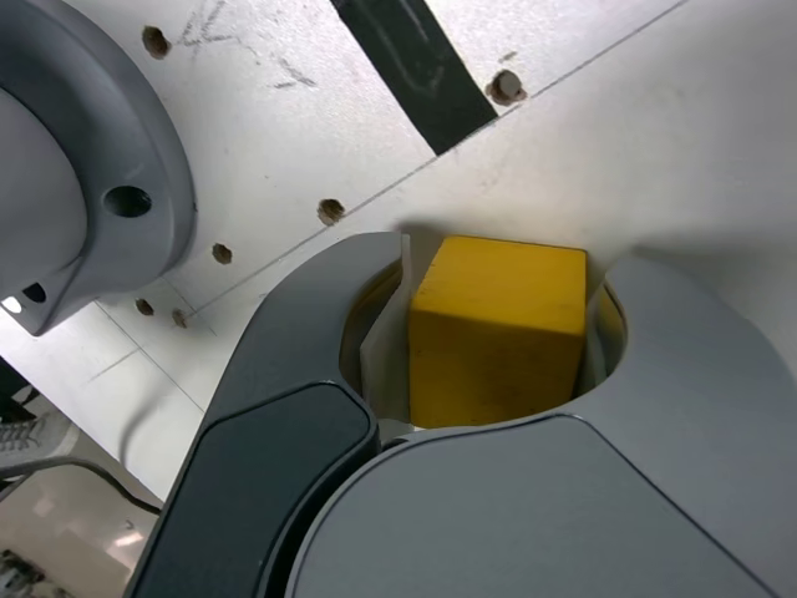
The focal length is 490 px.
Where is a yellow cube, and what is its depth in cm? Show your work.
Pixel: (499, 305)
Opposite edges: (408, 331), (583, 335)
Size in the image = √((583 − 408)² + (335 − 331)²) = 175 px
Physical size ≈ 3.7 cm
Depth = focal length × physical size ÷ size in the image = 490 × 3.7 ÷ 175 = 10.4 cm
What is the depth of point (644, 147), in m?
0.112
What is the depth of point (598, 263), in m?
0.130
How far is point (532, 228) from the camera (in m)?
0.131
